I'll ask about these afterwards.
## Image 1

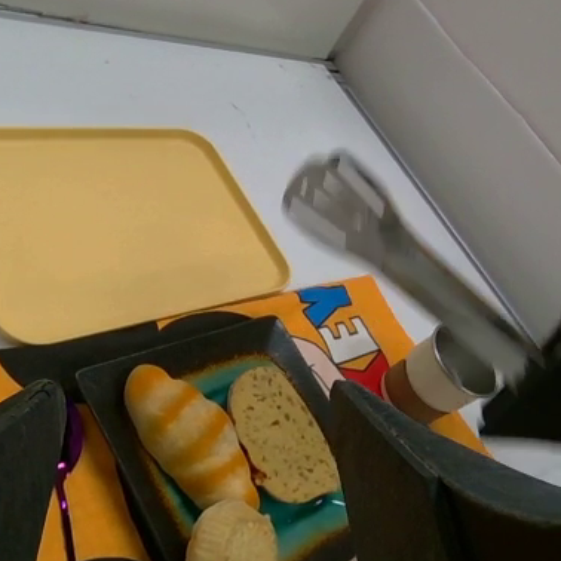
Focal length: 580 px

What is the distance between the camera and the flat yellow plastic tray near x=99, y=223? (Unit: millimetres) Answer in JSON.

{"estimate_mm": 517}

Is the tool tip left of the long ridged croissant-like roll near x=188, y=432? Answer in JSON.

{"estimate": false}

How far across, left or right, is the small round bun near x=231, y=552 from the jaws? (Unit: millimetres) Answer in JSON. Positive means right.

{"right_mm": 13}

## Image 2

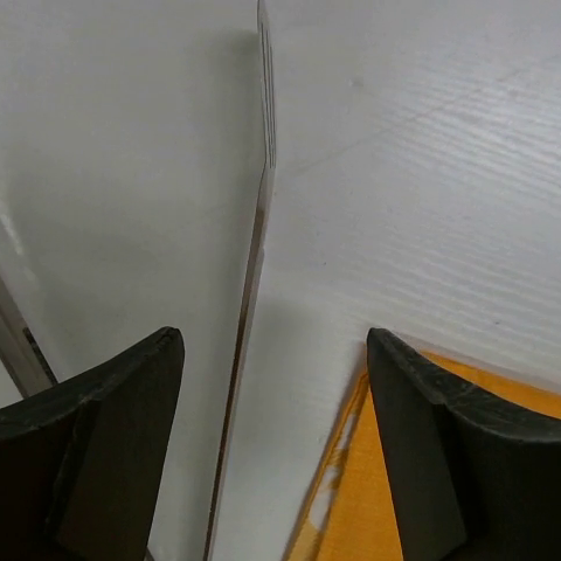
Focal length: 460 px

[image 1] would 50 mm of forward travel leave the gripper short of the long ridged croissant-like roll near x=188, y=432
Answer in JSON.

{"estimate": true}

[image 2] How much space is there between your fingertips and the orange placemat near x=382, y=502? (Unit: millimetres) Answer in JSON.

{"estimate_mm": 114}

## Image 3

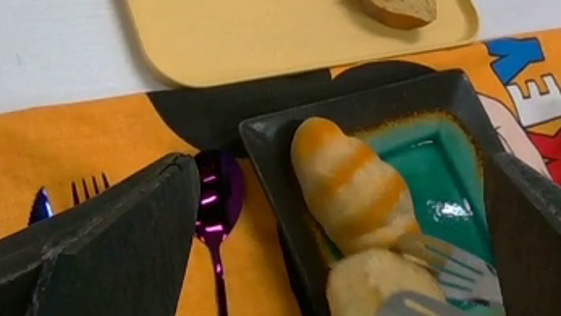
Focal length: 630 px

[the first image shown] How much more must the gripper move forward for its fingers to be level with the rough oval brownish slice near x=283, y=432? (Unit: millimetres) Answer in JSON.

{"estimate_mm": 138}

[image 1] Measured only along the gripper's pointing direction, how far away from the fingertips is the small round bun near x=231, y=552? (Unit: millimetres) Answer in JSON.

{"estimate_mm": 31}

